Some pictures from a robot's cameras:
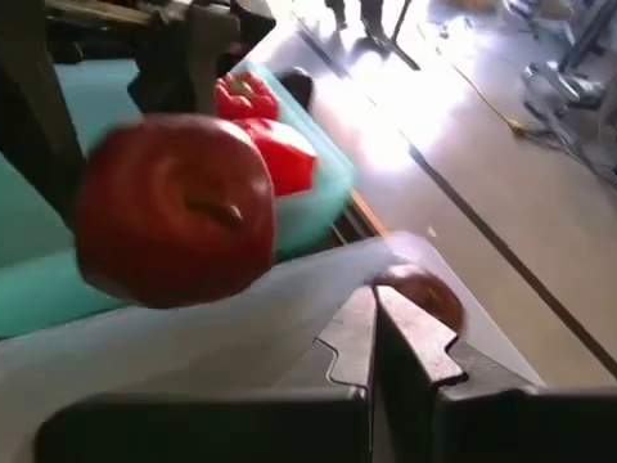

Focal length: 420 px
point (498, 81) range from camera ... 3026 millimeters.
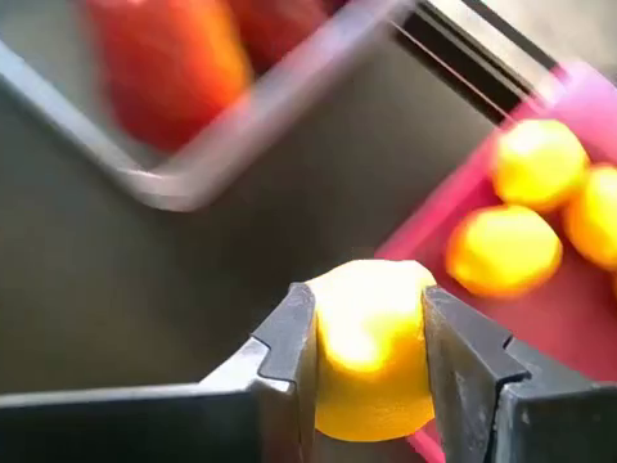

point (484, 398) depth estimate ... 63 millimeters.
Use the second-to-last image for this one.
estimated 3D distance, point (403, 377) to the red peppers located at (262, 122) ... 283 millimeters.
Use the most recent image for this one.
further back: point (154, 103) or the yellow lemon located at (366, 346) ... Point (154, 103).
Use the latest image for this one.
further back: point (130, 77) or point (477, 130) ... Point (477, 130).
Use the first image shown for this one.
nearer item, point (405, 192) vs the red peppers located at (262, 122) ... The red peppers located at (262, 122).
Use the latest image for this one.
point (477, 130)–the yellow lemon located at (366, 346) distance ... 275 millimeters.
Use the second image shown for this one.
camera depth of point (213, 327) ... 238 millimeters.
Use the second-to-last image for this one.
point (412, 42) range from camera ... 3224 millimeters.
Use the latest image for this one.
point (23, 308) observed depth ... 227 millimeters.
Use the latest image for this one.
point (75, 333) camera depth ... 227 millimeters.
